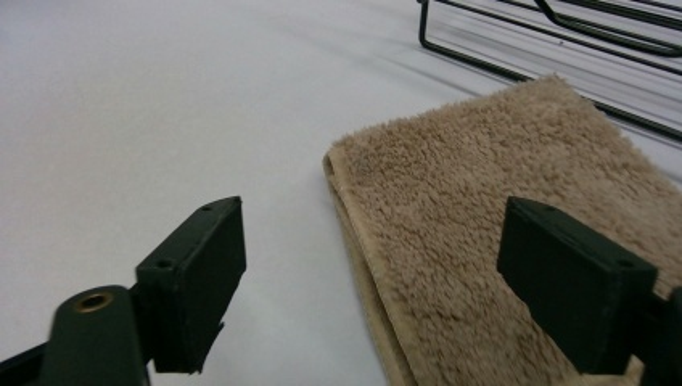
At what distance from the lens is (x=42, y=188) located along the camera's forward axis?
0.18 metres

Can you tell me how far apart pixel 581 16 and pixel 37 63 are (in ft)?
1.28

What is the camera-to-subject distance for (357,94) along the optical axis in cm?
21.1

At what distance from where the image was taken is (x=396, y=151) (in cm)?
15.6

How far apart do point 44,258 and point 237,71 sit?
149 millimetres

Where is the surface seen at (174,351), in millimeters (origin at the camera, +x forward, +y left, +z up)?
(66, 31, -30)

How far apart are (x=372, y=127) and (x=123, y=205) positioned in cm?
13.0

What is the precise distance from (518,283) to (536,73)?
0.568 feet

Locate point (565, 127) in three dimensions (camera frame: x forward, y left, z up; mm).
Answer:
(158, -103, 30)

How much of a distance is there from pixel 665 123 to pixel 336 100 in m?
0.17

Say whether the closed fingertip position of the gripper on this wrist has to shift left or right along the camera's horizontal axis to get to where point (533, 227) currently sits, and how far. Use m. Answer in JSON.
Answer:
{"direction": "right", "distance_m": 0.036}

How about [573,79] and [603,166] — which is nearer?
[603,166]

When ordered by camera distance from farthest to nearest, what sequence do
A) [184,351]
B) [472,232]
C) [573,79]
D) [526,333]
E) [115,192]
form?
[573,79] → [115,192] → [472,232] → [526,333] → [184,351]

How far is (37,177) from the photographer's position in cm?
18.9

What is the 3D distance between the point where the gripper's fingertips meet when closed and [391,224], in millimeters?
29

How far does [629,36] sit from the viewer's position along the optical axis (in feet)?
0.74

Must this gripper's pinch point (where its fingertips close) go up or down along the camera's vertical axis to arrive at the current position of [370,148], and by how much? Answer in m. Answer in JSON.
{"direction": "up", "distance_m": 0.026}

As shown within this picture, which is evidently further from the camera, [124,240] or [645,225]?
[124,240]

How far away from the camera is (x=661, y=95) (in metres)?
0.19

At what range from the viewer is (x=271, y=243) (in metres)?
0.16

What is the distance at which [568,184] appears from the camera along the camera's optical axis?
0.478ft

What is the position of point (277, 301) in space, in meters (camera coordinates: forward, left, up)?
(0.141, 0.025, -0.044)

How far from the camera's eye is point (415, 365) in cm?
11.1

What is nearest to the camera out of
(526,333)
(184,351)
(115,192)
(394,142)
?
(184,351)

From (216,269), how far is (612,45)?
0.27 metres

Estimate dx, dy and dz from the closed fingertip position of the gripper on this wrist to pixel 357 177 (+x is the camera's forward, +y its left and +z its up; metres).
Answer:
(0.037, 0.001, 0.013)

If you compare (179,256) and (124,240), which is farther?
(124,240)
